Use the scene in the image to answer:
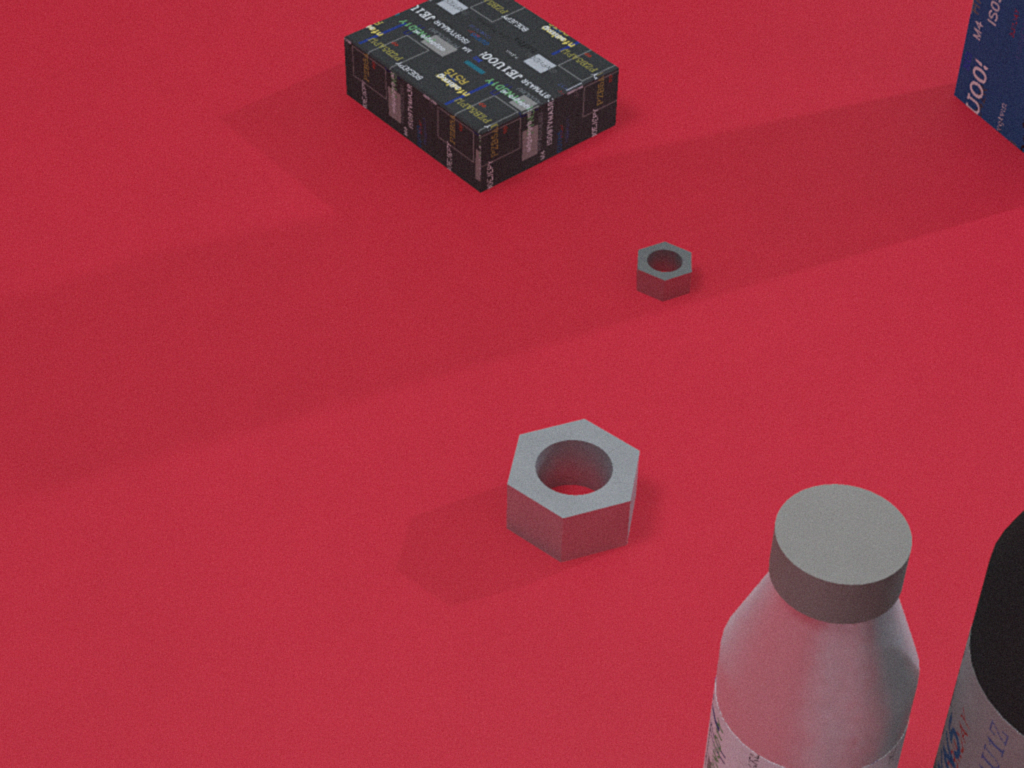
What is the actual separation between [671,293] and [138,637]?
23.1 cm

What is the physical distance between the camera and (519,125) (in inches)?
29.04

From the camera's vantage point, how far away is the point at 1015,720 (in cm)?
41.9

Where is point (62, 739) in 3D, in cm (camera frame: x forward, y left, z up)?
(55.5, 12.8, -10.1)

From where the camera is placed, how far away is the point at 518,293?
2.303ft

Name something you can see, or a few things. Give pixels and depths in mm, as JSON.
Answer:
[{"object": "box", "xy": [481, 85], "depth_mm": 747}]

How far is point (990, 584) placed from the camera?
419 mm

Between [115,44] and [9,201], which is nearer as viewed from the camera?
[9,201]

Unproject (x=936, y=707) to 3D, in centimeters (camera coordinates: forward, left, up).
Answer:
(56.8, -12.4, -9.4)

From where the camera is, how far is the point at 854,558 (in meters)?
0.422

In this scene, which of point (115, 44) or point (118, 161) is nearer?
point (118, 161)

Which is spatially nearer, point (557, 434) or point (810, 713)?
point (810, 713)

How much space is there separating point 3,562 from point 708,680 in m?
0.220

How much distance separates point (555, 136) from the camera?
756 mm

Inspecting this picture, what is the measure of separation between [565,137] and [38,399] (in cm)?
23.1

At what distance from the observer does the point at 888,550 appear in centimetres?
42.4

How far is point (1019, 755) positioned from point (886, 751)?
0.038 meters

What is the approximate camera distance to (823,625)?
0.429m
